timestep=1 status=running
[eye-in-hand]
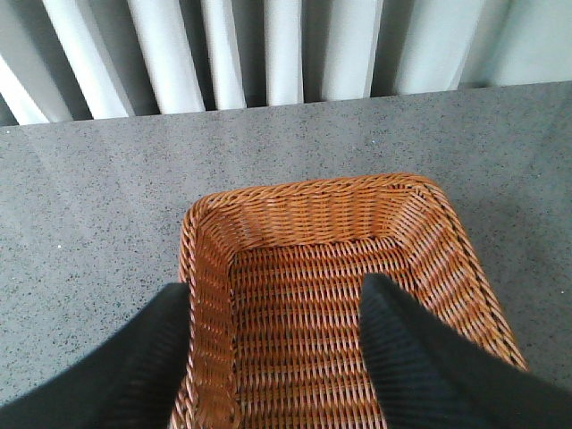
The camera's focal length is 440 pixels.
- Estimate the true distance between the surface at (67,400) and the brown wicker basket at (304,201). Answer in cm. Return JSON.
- {"result_cm": 36.3}
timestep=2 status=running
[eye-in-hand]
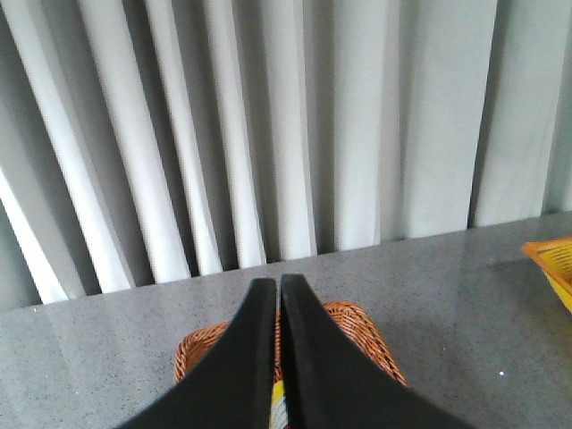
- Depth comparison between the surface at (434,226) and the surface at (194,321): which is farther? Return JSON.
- {"result": "surface at (434,226)"}
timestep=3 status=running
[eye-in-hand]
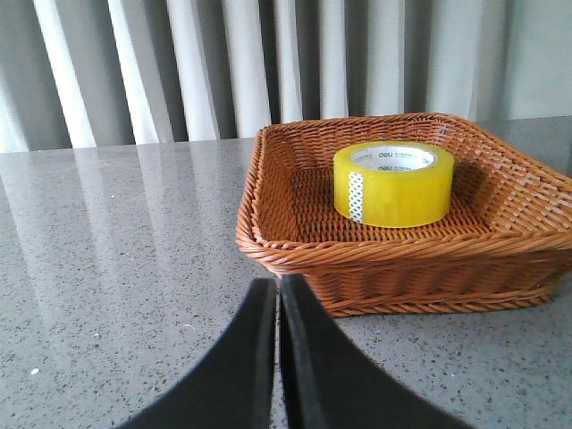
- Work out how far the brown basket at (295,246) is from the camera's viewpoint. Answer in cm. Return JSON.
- {"result_cm": 27.9}
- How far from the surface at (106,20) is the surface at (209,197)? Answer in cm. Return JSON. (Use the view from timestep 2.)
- {"result_cm": 29.6}
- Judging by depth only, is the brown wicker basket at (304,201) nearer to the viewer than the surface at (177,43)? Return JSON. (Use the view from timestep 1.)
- {"result": true}
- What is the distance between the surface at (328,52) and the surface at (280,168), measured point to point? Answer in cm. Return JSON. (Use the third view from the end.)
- {"result_cm": 16.6}
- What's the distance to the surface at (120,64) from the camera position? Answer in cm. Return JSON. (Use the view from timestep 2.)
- {"result_cm": 60.8}
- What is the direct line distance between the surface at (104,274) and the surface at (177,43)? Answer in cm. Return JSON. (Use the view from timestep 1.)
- {"result_cm": 27.9}
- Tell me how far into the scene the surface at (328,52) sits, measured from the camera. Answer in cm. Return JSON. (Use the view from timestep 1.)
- {"result_cm": 56.7}
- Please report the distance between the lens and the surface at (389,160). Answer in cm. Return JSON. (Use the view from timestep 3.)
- {"result_cm": 45.5}
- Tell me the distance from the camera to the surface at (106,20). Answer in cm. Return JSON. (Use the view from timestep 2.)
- {"result_cm": 58.2}
